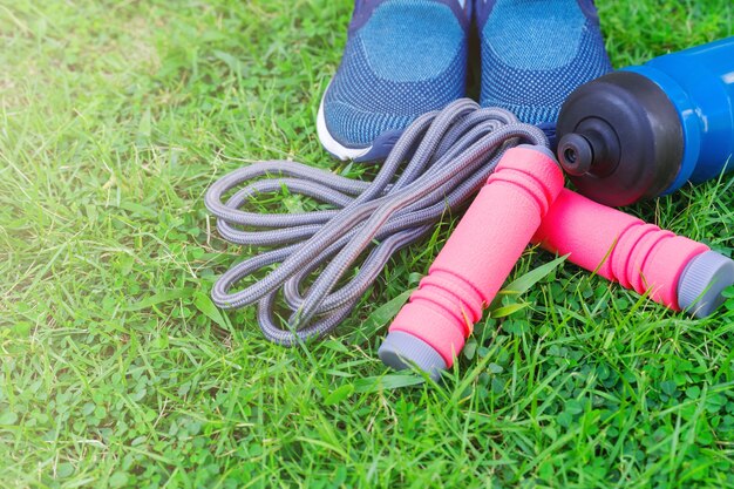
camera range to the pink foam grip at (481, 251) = 24 inches.
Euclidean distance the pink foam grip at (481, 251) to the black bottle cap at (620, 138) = 4 inches.
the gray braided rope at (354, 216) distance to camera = 25 inches.
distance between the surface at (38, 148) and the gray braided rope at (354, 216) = 9 inches.
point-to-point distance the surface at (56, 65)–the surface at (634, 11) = 16 inches.
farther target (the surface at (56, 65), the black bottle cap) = The surface at (56, 65).
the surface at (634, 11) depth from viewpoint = 32 inches.
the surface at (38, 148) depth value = 29 inches.
